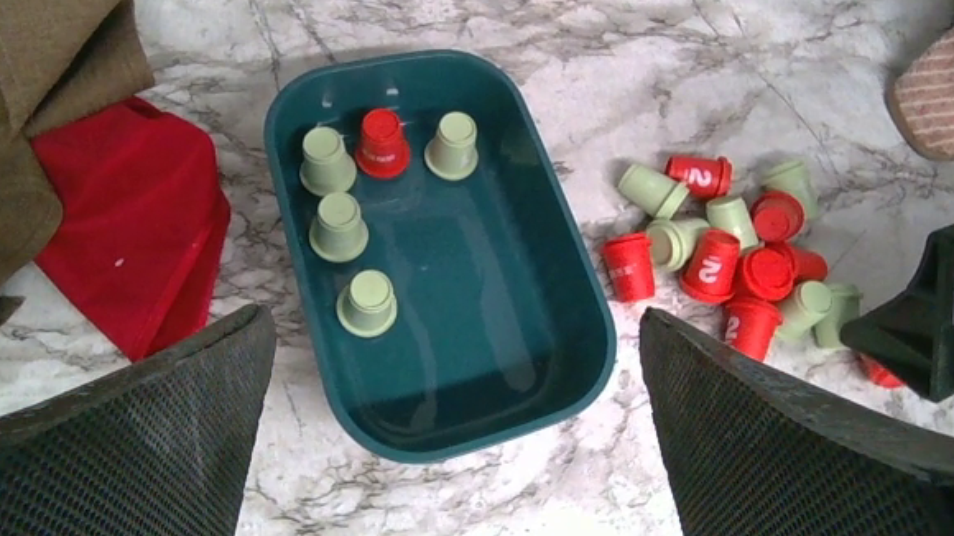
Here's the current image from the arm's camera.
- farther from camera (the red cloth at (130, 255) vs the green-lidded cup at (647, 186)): green-lidded cup
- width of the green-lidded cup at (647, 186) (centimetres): 2.7
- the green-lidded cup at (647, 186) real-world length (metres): 0.045
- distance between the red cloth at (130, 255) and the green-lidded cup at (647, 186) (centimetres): 34.0
